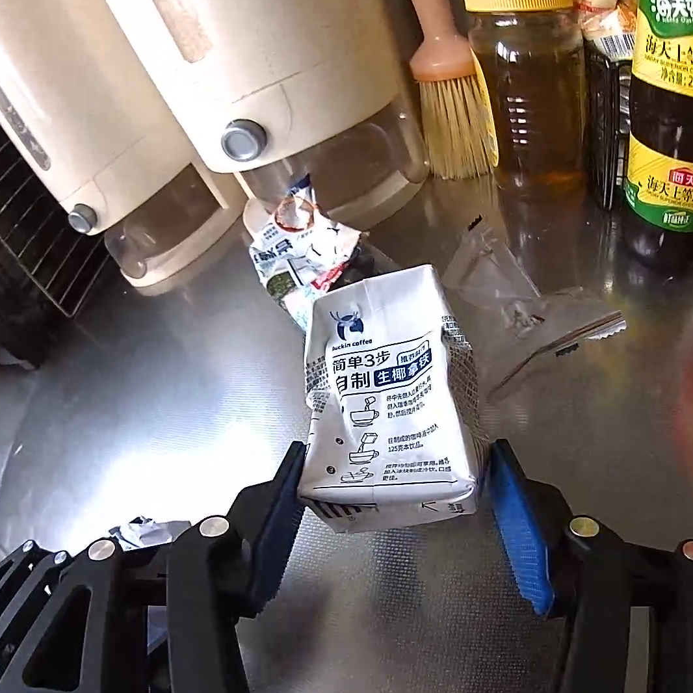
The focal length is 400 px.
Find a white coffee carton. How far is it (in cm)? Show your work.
Position in the image: (383, 394)
Opposite edges: (311, 415), (475, 385)
Size in pixels = sqrt((475 - 311)^2 + (415 - 385)^2) = 167 px
True size: about 5.2 cm
Distance = focal length * true size / size in pixels = 400 * 5.2 / 167 = 12.5 cm
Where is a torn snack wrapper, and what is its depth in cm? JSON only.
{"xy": [298, 251], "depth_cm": 21.5}
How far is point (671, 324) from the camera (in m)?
0.16
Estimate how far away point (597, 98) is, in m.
0.17
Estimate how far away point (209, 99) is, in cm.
16.9
